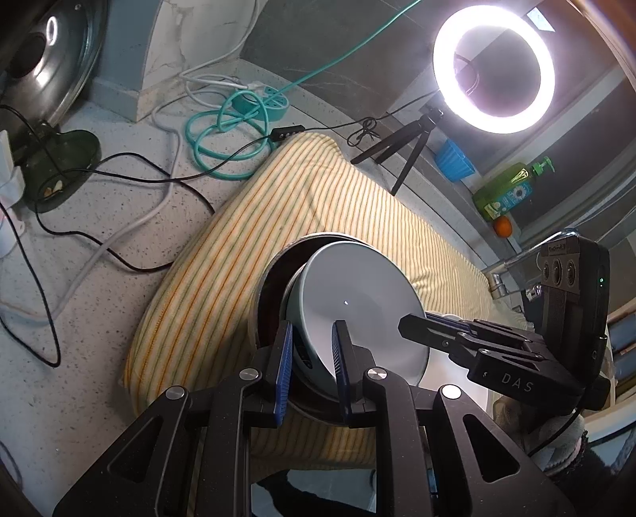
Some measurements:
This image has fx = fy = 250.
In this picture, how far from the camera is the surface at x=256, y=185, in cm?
25.9 cm.
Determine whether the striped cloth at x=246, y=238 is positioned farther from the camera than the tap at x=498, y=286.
No.
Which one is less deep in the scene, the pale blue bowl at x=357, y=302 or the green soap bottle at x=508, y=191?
The pale blue bowl.
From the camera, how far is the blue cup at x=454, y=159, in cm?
47.5 cm.
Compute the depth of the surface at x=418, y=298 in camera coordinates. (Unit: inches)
7.1 in.
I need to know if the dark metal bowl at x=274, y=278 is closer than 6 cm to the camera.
No.
